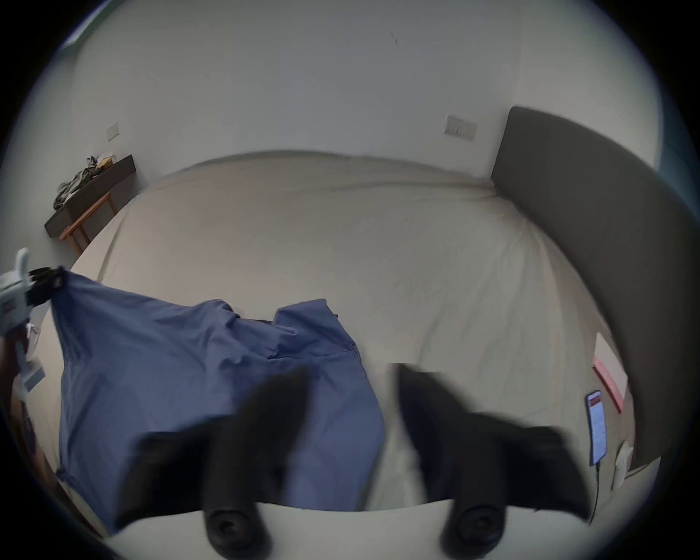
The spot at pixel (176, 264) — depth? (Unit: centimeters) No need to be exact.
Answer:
35 centimeters
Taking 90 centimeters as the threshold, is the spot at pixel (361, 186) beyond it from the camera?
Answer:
no
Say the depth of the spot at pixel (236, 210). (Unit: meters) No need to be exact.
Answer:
0.49 meters
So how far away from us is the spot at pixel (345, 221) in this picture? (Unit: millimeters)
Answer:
468 millimeters
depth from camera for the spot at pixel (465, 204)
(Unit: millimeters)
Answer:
618 millimeters
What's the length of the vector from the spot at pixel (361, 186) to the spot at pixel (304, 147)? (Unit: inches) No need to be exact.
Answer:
21 inches
